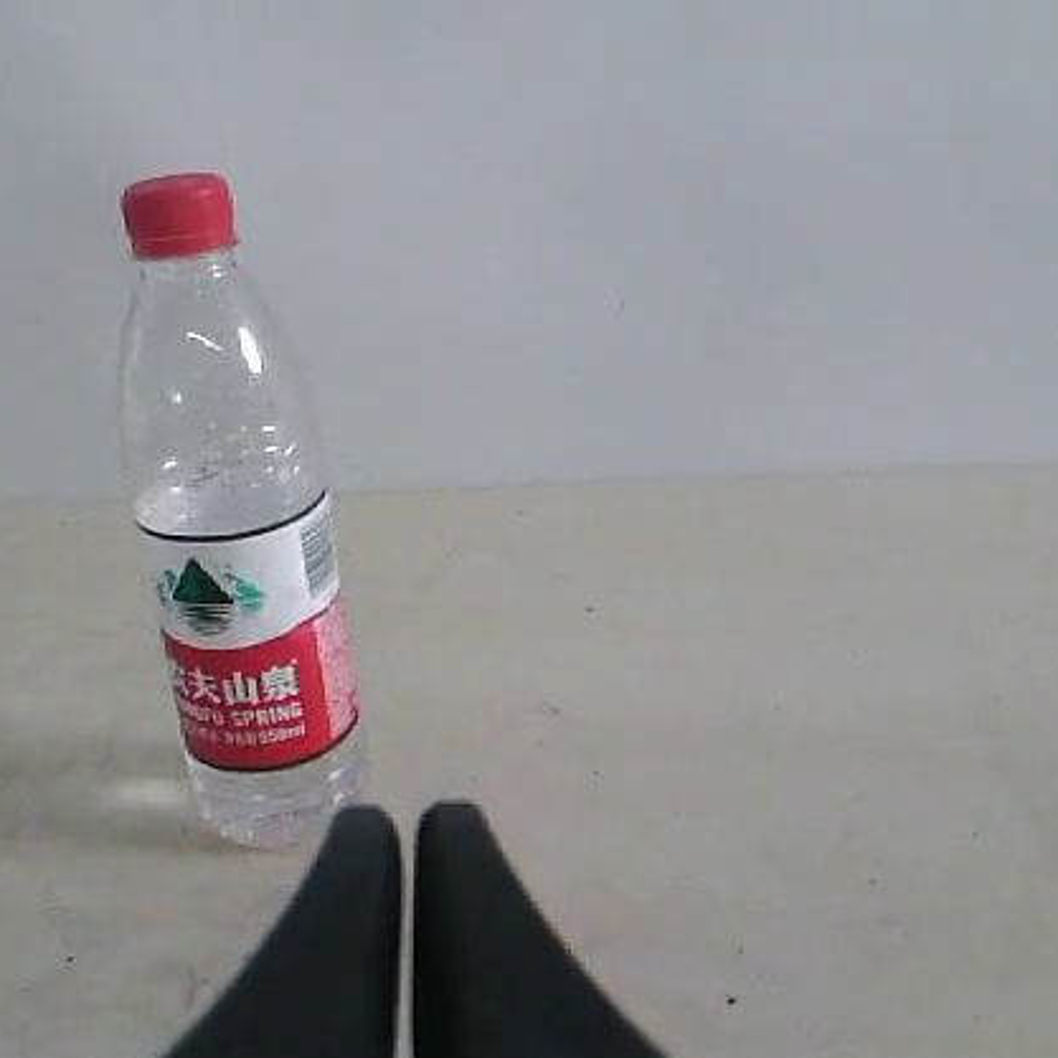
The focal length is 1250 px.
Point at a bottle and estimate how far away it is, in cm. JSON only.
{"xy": [222, 437], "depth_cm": 37.9}
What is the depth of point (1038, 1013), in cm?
34.8
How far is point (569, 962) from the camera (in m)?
0.086
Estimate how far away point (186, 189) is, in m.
0.359
